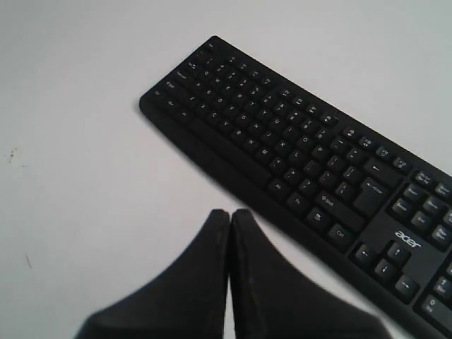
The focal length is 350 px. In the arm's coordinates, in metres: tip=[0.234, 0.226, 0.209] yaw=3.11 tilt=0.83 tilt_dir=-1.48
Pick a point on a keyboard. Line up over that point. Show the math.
Keyboard: at (363, 203)
Where the gripper would land: (252, 302)
Error right in the image ≈ 0.107 m
Error up in the image ≈ 0.085 m
Image right, in the arm's axes = (cos(yaw), sin(yaw)) = (cos(3.11), sin(3.11)) = (-1.000, 0.032)
Image up, in the arm's axes = (-sin(yaw), cos(yaw)) = (-0.032, -1.000)
Move = error right × image right + error up × image up = 0.107 × (-1.000, 0.032) + 0.085 × (-0.032, -1.000) = (-0.110, -0.082) m
Target = tip + move = (0.234, 0.226) + (-0.110, -0.082) = (0.124, 0.144) m
Distance to move = √((-0.110)² + (-0.082)²) = 0.137 m
Lined up before the move (within 0.02 m)? 0.137 ≥ 0.02, so no
